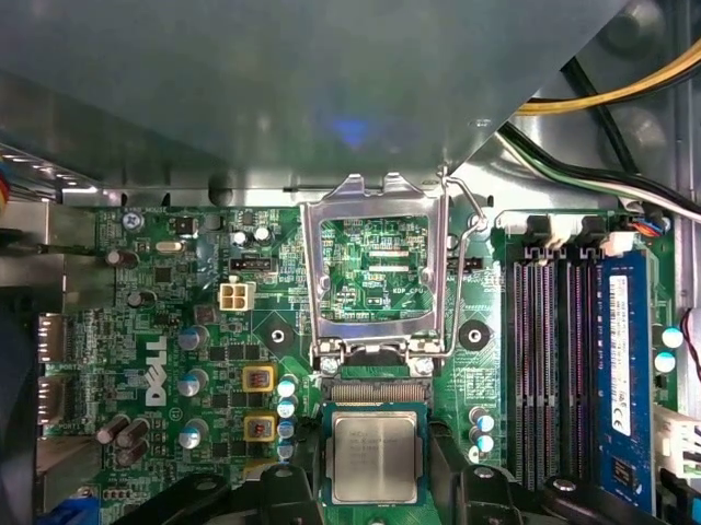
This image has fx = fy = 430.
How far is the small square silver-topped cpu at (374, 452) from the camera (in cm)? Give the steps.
Physical span ≈ 3.2 cm
Opposite edges: (374, 412), (374, 503)
Span in pixels = 503 − 412 = 91 px
Depth = focal length × physical span / span in pixels = 430 × 3.2 / 91 = 15.1 cm
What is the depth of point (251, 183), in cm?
16.6
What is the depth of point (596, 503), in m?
0.10
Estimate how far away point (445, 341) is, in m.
0.17
